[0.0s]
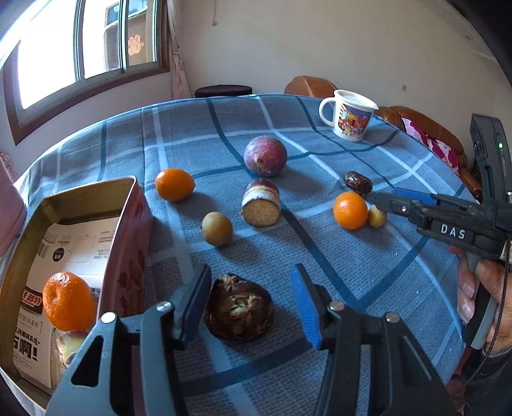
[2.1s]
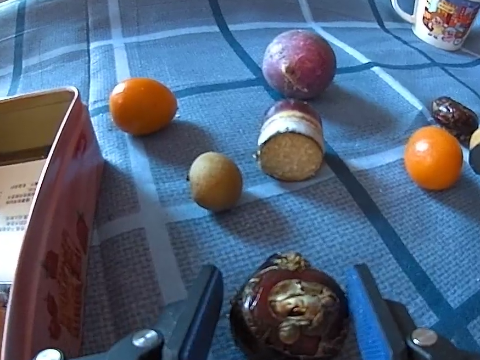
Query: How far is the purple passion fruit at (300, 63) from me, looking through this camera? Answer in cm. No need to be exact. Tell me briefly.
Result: It's roughly 21 centimetres from the lens.
